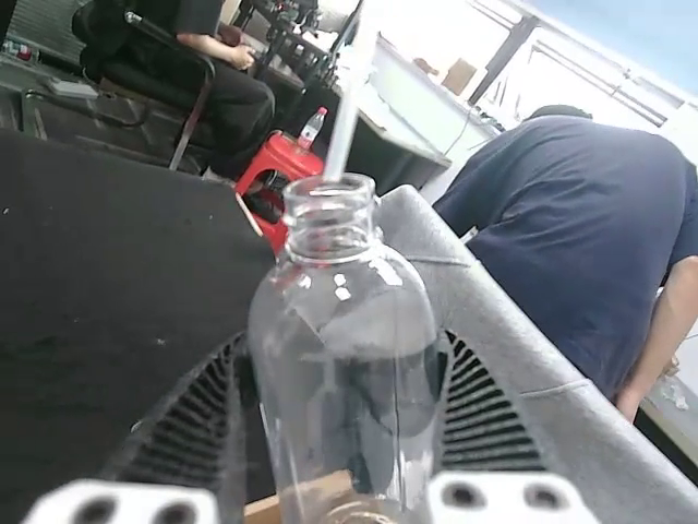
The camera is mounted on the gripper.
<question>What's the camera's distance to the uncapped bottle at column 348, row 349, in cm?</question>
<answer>Roughly 11.2cm.</answer>
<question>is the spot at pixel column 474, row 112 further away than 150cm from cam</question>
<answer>yes</answer>
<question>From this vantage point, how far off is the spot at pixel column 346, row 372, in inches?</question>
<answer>4.4in, roughly.</answer>
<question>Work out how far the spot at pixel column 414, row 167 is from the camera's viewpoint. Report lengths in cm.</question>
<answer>Its depth is about 245.4cm.</answer>
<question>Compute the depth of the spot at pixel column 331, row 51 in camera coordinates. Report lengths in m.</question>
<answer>1.571m, roughly.</answer>
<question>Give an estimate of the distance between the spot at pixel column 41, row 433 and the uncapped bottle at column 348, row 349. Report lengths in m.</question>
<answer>Roughly 0.335m in a straight line.</answer>
